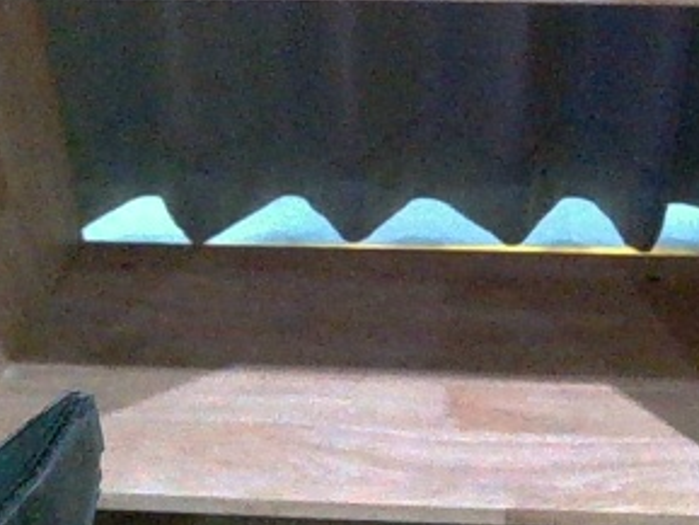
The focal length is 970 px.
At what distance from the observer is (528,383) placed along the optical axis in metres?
0.72

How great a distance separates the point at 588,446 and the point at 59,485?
0.61 m

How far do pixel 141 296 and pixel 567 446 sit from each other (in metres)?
0.39

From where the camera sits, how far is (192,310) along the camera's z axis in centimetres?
82.1

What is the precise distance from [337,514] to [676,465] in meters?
0.23

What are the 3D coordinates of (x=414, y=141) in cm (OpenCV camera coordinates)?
(5.6, -10.4, 81.8)

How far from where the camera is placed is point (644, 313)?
2.570 ft

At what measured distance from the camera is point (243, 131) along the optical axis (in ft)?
2.71

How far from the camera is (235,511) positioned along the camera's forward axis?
2.144 feet

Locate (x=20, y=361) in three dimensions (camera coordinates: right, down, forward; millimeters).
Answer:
(-255, 76, 768)

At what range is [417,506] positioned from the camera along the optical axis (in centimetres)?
63.4

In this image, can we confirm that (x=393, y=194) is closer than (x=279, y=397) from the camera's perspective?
No

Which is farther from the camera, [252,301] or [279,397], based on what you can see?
[252,301]

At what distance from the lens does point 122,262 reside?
882 mm

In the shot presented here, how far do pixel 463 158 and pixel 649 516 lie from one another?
0.34m

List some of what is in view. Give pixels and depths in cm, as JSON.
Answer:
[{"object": "curtain", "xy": [407, 105], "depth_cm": 80.0}]

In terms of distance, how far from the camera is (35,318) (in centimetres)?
79.9
